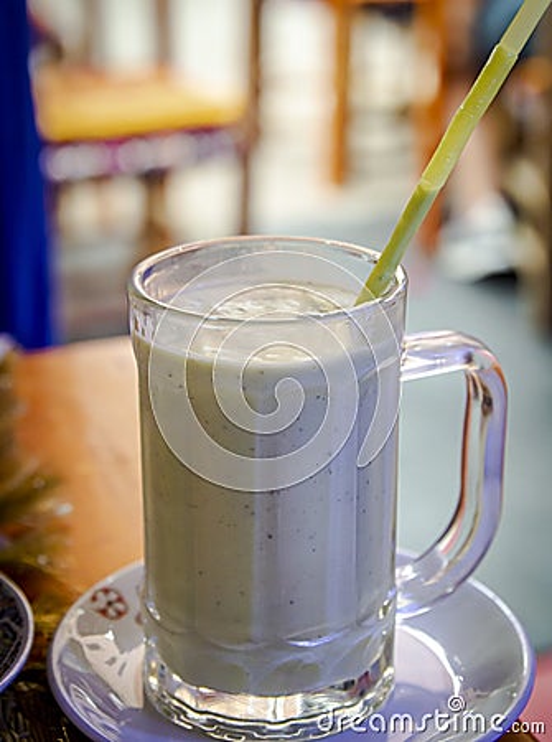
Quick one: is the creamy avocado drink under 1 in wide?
No.
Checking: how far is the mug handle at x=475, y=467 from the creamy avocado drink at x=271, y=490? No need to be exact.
3 in.
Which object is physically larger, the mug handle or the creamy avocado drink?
The creamy avocado drink.
